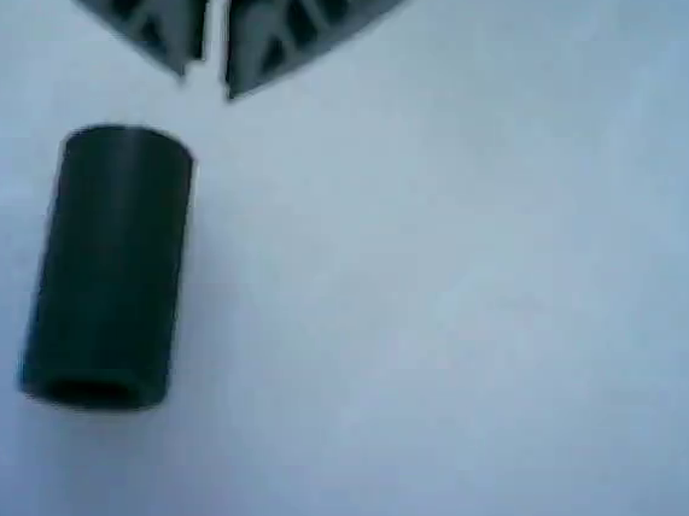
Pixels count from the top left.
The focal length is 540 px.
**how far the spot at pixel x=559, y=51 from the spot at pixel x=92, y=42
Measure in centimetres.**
23.3 centimetres

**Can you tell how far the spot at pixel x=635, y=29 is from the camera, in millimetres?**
289 millimetres

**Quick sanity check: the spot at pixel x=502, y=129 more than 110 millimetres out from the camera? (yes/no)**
Yes

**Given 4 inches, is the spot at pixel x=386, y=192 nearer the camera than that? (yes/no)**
No

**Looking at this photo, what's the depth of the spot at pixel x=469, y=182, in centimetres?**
26.5 centimetres

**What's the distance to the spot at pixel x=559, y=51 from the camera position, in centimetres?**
28.2 centimetres

